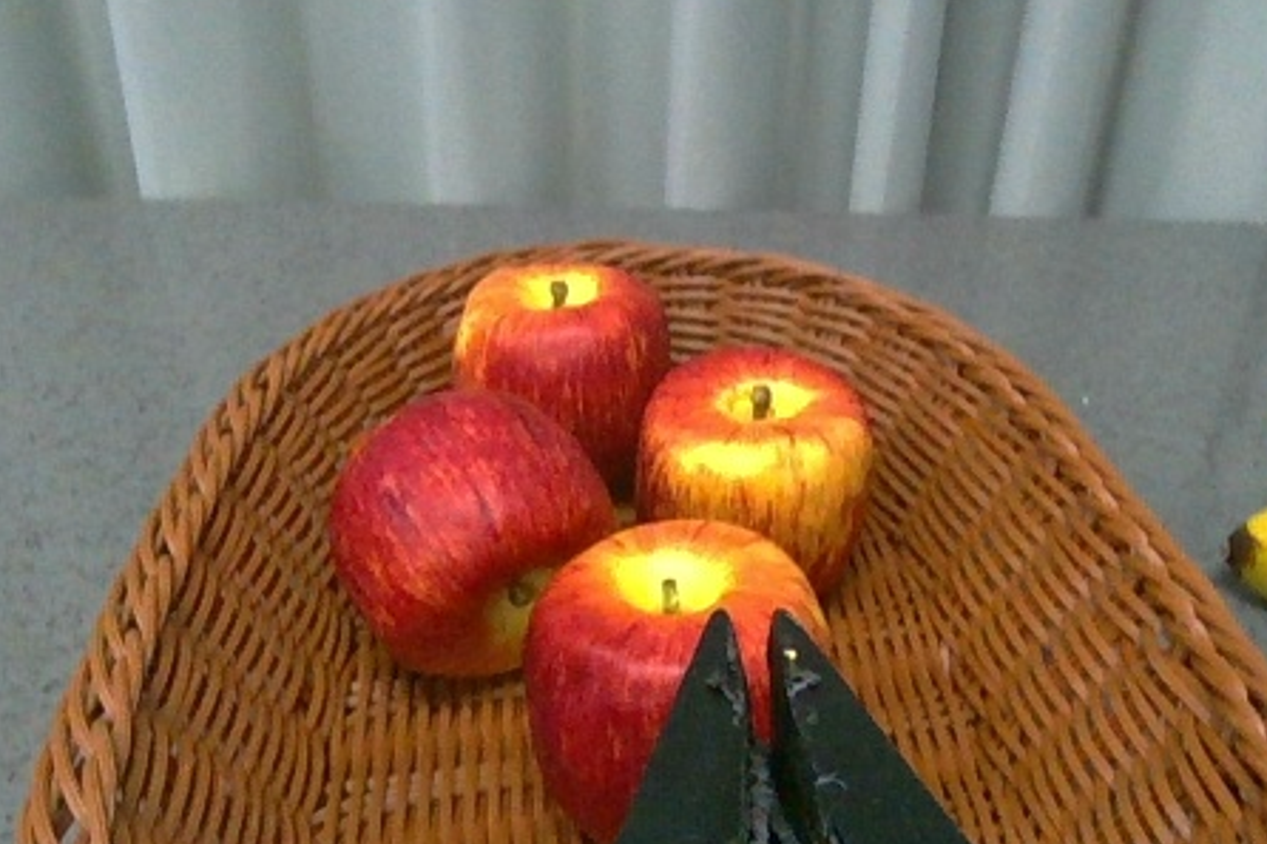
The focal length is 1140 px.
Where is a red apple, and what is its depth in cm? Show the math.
Pixel: (754, 441)
Opposite edges: (649, 404), (865, 498)
Apparent span = √((865 − 649)² + (498 − 404)²) = 236 px
True span ≈ 6.3 cm
Distance = focal length × true span / apparent span = 1140 × 6.3 / 236 = 30.4 cm
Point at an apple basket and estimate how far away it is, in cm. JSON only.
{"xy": [294, 842], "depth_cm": 25.3}
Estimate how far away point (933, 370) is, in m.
0.354
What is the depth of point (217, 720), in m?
0.251
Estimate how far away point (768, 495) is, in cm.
28.8
